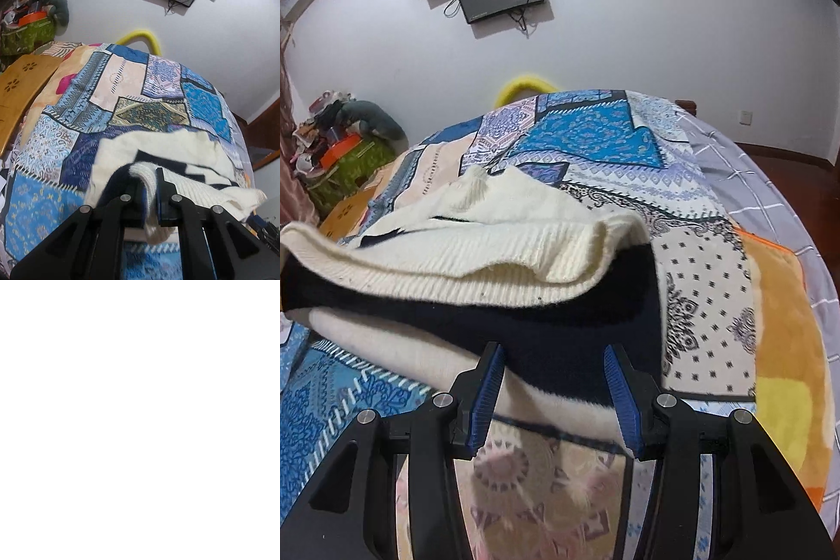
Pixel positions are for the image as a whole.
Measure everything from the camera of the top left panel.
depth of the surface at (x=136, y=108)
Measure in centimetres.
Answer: 42.9cm
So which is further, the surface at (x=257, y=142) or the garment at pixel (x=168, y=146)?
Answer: the surface at (x=257, y=142)
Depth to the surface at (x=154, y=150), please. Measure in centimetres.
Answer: 26.1cm
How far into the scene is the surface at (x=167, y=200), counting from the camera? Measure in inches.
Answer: 3.0in
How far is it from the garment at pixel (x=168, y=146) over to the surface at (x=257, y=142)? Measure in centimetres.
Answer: 220.9cm
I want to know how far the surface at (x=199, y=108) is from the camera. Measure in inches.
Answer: 18.2in
